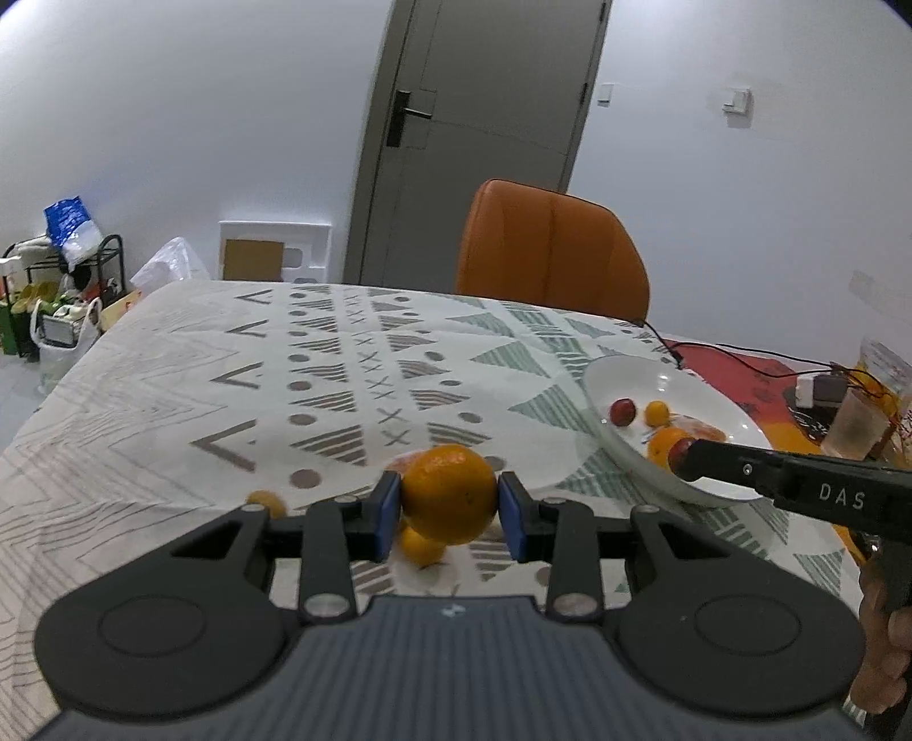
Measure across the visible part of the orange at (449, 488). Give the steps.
Actual size ≈ 3.4 cm
Endpoints: (449, 444), (449, 545)
Size in the image = 545 − 444 = 101 px
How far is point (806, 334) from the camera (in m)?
0.71
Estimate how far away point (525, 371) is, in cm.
40.9
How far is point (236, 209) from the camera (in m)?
1.40
